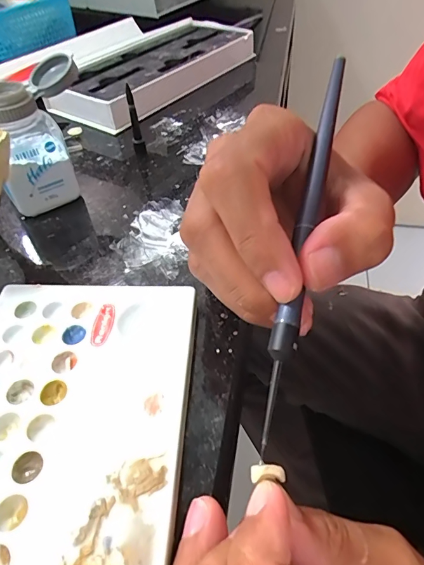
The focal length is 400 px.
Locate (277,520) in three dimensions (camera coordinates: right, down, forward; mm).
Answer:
(17, 61, 103)

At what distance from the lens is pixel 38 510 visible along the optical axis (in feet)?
0.413

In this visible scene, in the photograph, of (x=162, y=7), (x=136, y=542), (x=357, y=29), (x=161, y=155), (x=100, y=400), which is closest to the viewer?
(x=136, y=542)

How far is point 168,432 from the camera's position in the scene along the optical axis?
0.141 meters

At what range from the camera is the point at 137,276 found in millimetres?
211

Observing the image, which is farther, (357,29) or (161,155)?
(357,29)

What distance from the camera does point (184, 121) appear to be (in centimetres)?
33.4

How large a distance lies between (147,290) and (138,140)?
0.152 metres

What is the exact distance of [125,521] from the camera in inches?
4.84

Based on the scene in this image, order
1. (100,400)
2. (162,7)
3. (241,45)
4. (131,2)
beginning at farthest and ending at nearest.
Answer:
(131,2), (162,7), (241,45), (100,400)

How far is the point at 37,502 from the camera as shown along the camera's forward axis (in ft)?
0.419

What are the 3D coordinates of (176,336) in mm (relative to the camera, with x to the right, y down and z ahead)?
(-15, 23, 171)

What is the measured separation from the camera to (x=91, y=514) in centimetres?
12.4

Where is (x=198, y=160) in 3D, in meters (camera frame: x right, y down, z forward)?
(-0.010, -0.089, 0.291)

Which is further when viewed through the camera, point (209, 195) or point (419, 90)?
point (419, 90)

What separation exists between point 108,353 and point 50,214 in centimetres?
12.9

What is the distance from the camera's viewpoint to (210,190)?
0.126 metres

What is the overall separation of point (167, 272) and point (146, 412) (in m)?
0.084

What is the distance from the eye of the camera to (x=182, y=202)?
255mm

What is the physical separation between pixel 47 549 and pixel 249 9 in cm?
85.5

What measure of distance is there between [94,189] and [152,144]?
0.066 m

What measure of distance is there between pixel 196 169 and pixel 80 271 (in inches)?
4.59

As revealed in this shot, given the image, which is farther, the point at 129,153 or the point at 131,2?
the point at 131,2
